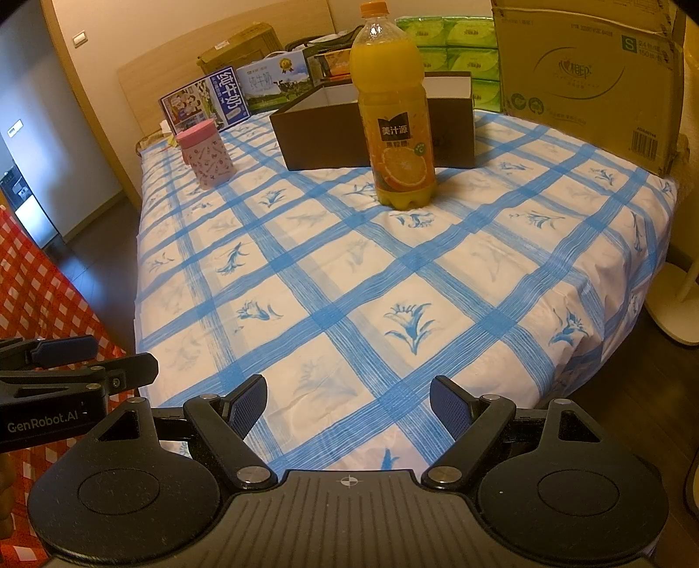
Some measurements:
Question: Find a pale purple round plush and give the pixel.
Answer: no pale purple round plush visible

Question: Locate a bottle with one point.
Answer: (400, 117)

Question: Locate any box with one point.
Answer: (323, 135)

